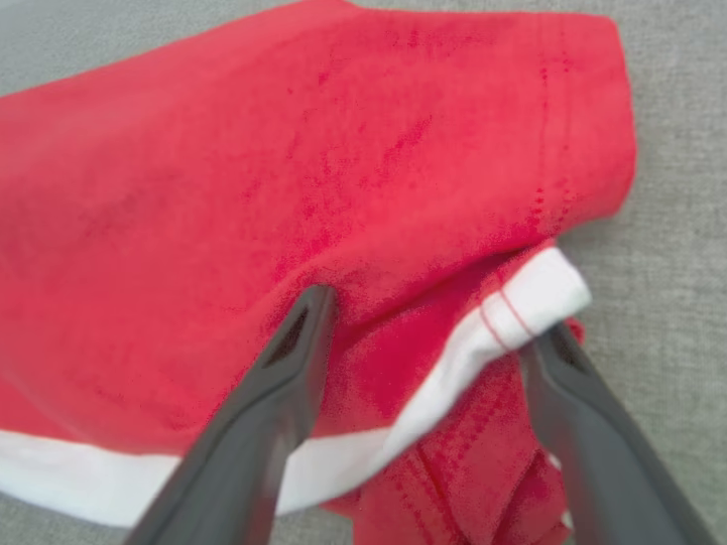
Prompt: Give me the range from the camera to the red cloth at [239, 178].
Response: 13.2 centimetres

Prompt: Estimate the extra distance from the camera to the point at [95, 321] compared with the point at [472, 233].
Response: 3.6 centimetres

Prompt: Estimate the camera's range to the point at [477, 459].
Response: 9.7 centimetres

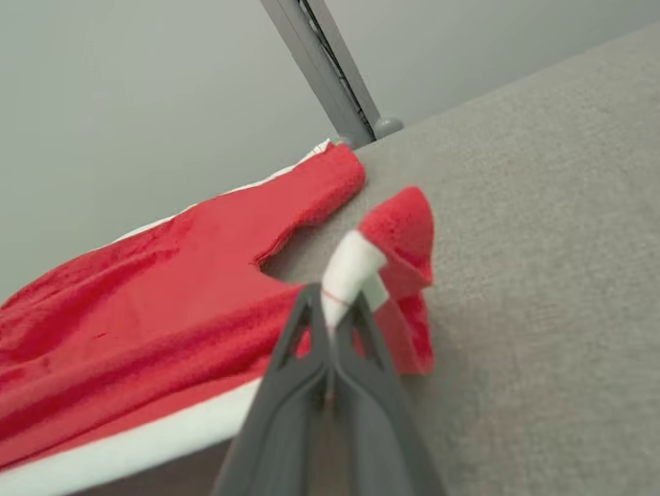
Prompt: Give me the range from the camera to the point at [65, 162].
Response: 73.9 centimetres

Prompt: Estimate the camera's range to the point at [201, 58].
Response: 61.5 centimetres

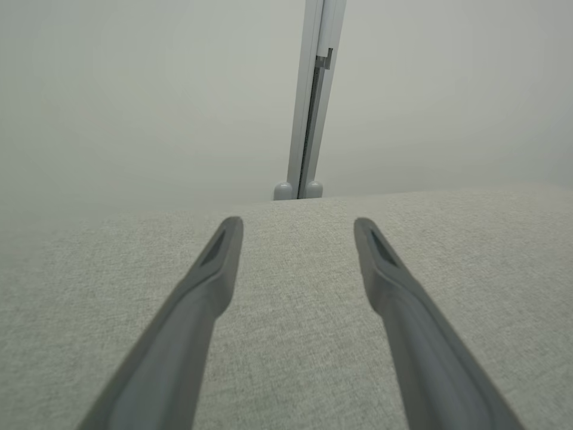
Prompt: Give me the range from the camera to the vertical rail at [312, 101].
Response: 56.8 centimetres

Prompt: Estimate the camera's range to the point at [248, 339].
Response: 17.2 centimetres

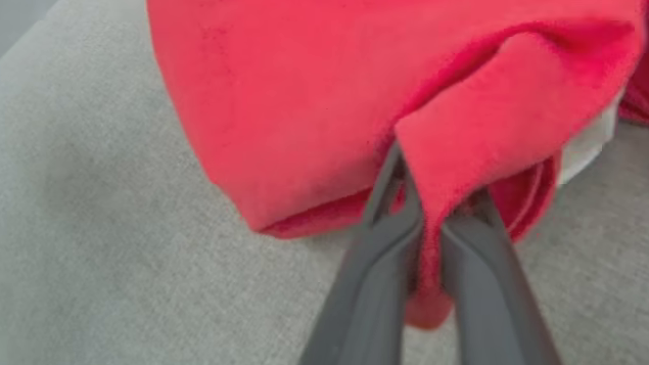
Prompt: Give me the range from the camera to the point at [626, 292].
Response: 13.3 centimetres

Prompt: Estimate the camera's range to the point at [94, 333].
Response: 25.4 centimetres

